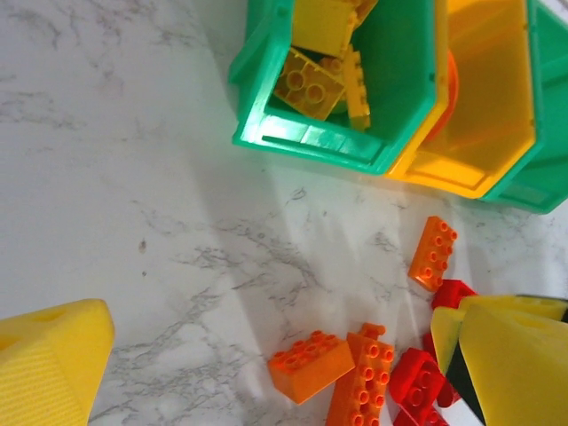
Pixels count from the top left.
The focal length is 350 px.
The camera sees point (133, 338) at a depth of 7.8 in.
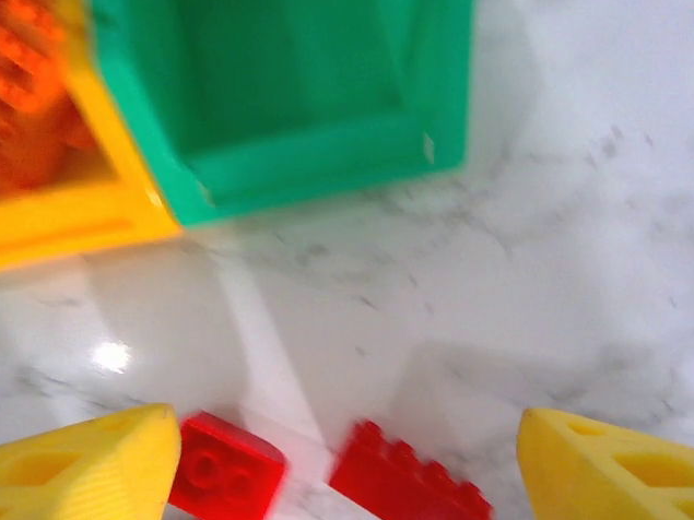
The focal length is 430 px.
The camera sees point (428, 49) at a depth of 6.3 in.
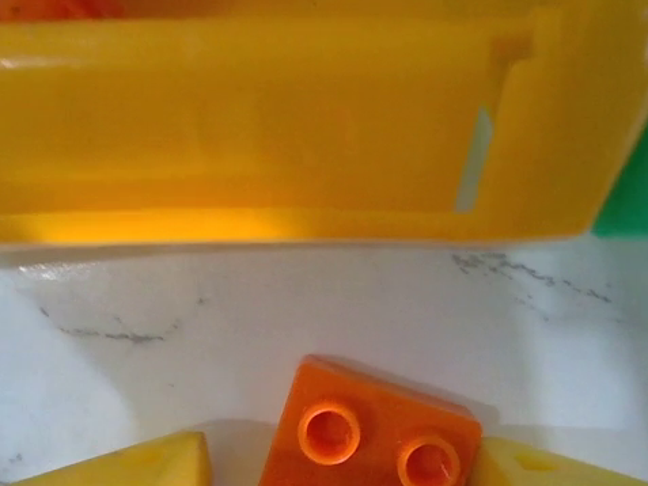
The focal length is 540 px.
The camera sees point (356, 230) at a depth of 2.5 in.
